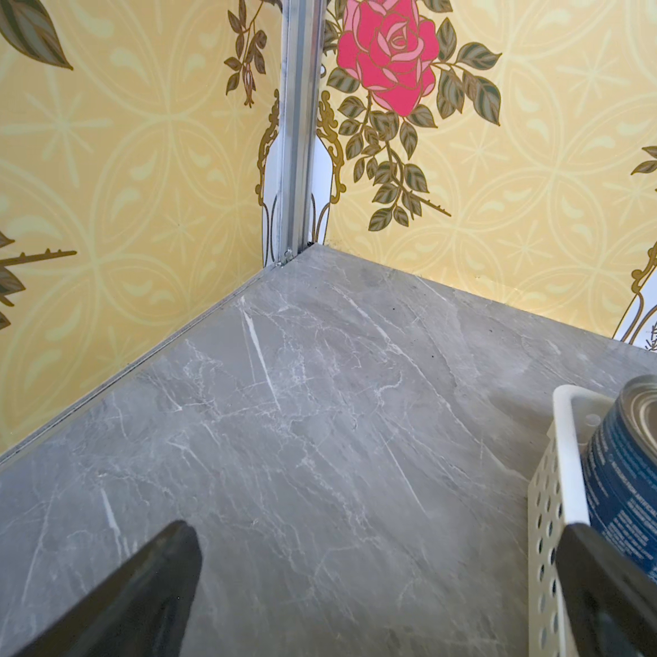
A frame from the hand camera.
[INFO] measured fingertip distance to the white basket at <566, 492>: 4.7 in.
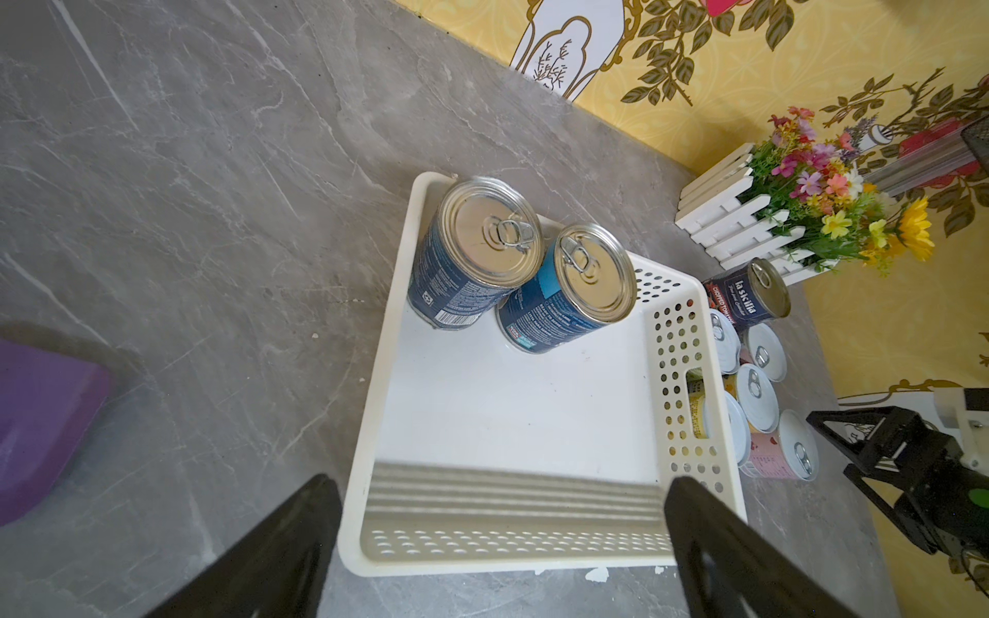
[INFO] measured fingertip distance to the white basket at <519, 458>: 9.6 in.
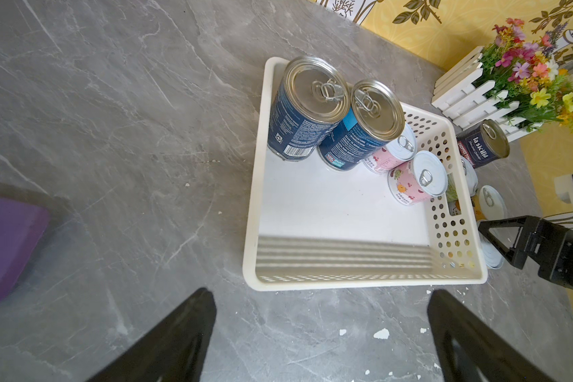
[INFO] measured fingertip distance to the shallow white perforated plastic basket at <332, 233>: 9.6 in.
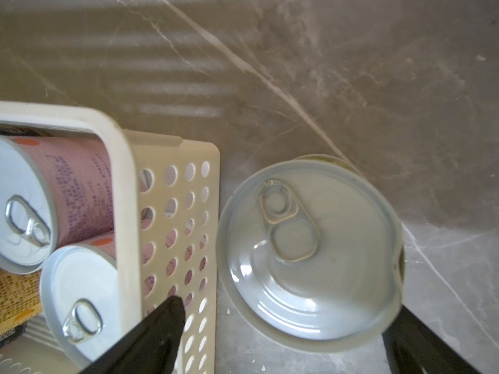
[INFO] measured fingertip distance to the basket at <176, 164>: 3.1 in.
